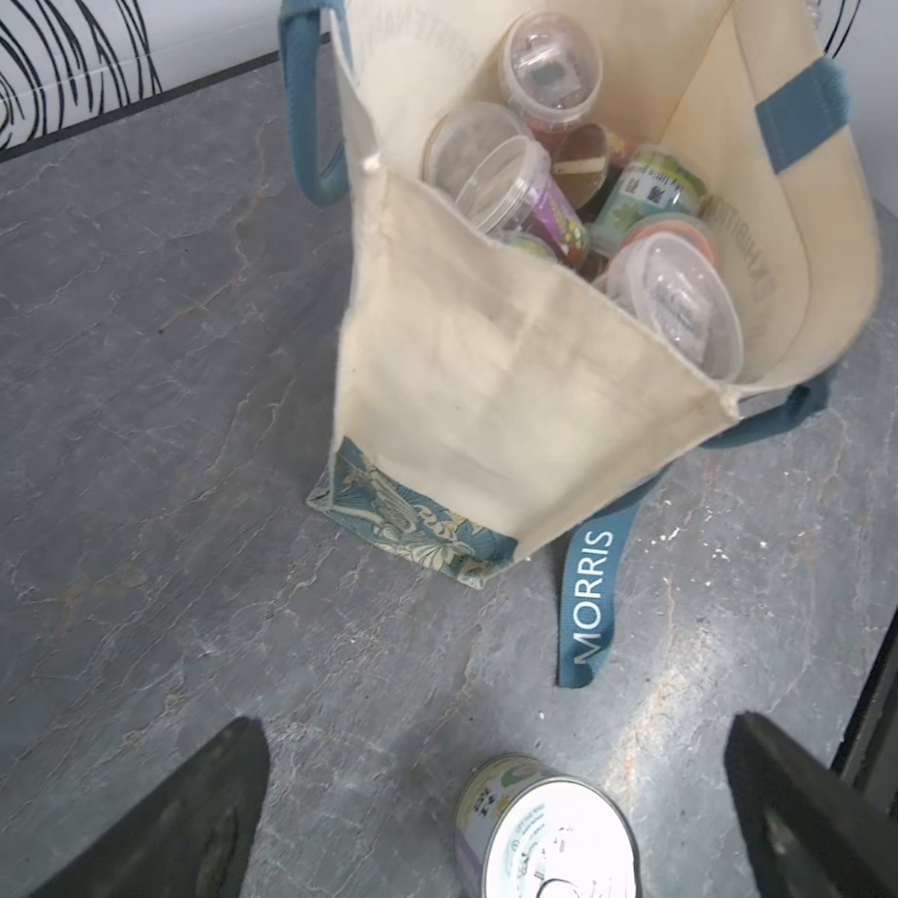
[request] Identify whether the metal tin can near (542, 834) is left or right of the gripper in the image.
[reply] Right
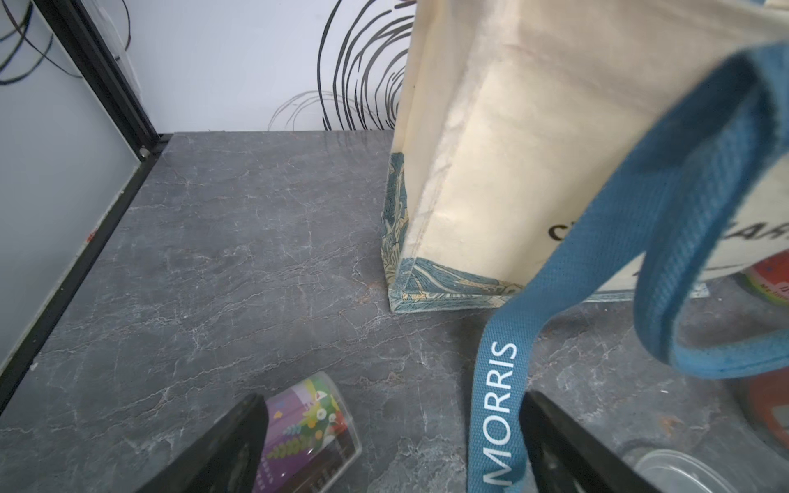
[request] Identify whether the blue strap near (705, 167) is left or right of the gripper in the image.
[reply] Right
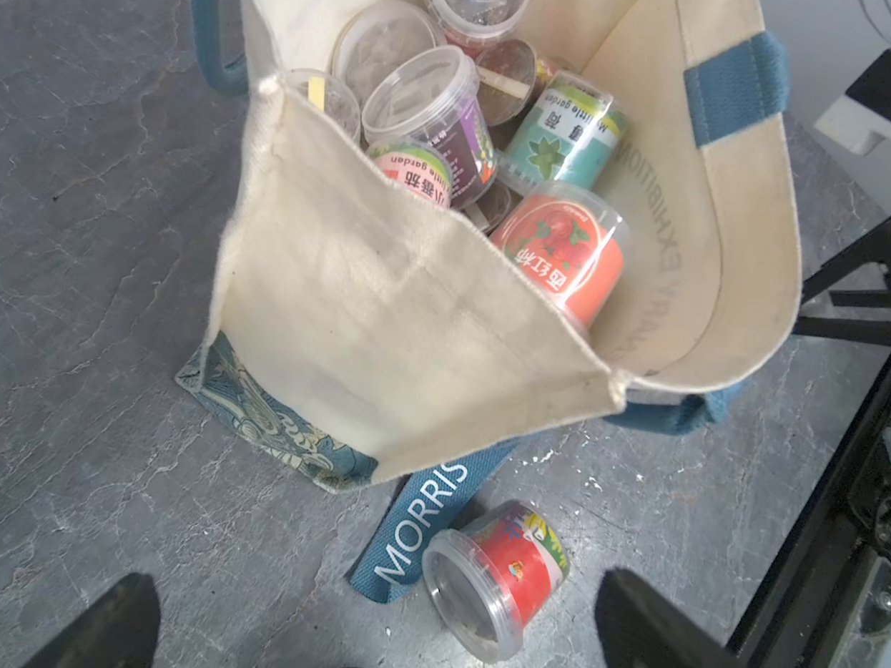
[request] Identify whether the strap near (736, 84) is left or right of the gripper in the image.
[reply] Right
